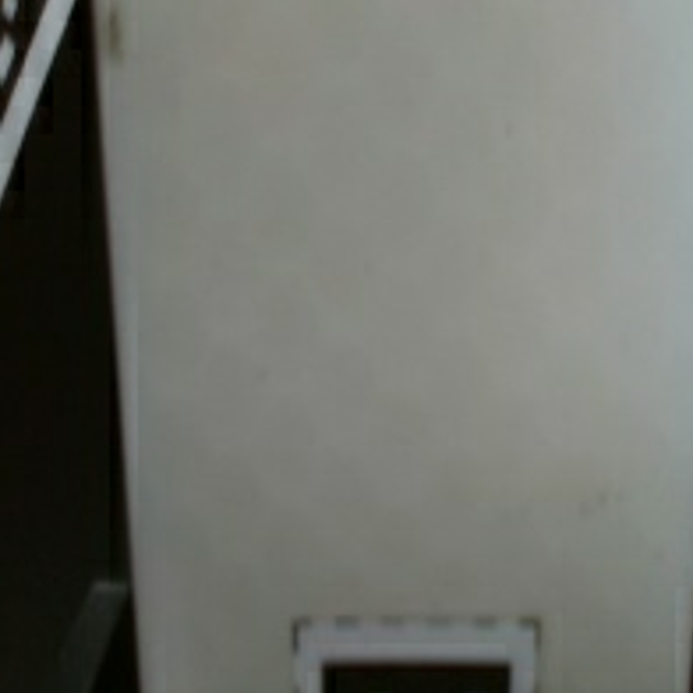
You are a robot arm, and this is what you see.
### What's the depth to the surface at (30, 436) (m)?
I'd estimate 0.299 m.

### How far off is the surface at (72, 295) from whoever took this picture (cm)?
I'd say 28.8 cm.

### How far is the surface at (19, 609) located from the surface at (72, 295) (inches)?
Around 4.0 in.

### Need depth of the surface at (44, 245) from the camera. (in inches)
That's 11.3 in.

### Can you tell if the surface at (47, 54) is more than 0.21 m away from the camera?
yes

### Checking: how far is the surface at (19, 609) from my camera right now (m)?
Maybe 0.308 m.

